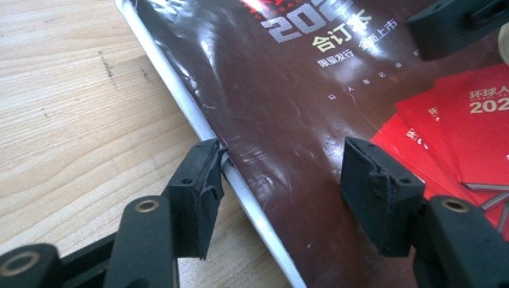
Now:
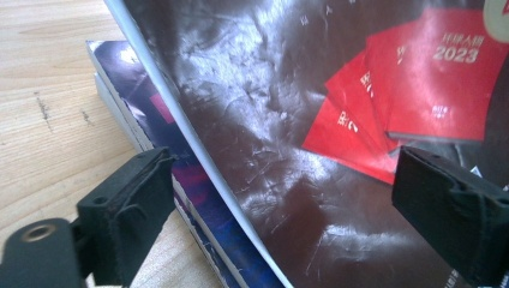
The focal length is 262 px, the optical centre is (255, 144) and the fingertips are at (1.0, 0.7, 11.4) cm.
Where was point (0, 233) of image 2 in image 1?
[81, 177]
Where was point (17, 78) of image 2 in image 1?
[83, 39]
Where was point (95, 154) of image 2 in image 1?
[156, 109]
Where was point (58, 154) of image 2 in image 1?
[123, 109]
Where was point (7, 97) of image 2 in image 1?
[77, 57]
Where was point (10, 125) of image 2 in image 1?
[81, 82]
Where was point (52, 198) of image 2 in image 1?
[121, 149]
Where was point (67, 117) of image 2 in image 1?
[129, 74]
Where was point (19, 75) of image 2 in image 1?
[85, 35]
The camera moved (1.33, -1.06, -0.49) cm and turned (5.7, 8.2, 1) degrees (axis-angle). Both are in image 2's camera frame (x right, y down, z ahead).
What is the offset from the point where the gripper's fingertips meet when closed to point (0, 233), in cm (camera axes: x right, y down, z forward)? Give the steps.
In image 1: (81, 177)
Lens distortion: small
With the camera's turn undone = (81, 177) rotated by (-5.7, -8.2, -1) degrees = (17, 213)
Shift in y = 213 - 233 = -20 px
Pixels from centre = 213 - 144 = 69 px
Depth = (focal length * move down - pixels from centre * move ahead) / shift = (262 * (-1.06) - 69 * (-0.49)) / (-20) = (-277.72 - (-33.81)) / (-20) = -243.91 / (-20) = 12.2 cm
Right of the camera = (x - centre x) * depth / focal length = (0 - 255) * 12.2 / 262 = -11.9 cm
Down from the camera = (y - centre y) * depth / focal length = (233 - 144) * 12.2 / 262 = 4.1 cm
From the fingertips = (right, down, depth) - fingertips = (-11.9, 4.1, 12.2) - (1.0, 0.7, 11.4) = (-12.9, 3.4, 0.8) cm
Between the fingers? no
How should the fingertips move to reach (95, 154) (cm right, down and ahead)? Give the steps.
In image 1: (156, 109)
Lens distortion: small
With the camera's turn undone = (156, 109) rotated by (-5.7, -8.2, -1) degrees = (111, 136)
Shift in y = 136 - 154 = -18 px
Pixels from centre = 136 - 144 = -8 px
Depth = (focal length * move down - pixels from centre * move ahead) / shift = (262 * (-1.06) - (-8) * (-0.49)) / (-18) = (-277.72 - 3.92) / (-18) = -281.64 / (-18) = 15.6 cm
Right of the camera = (x - centre x) * depth / focal length = (95 - 255) * 15.6 / 262 = -9.5 cm
Down from the camera = (y - centre y) * depth / focal length = (154 - 144) * 15.6 / 262 = 0.6 cm
From the fingertips = (right, down, depth) - fingertips = (-9.5, 0.6, 15.6) - (1.0, 0.7, 11.4) = (-10.5, -0.1, 4.2) cm
Between the fingers? no
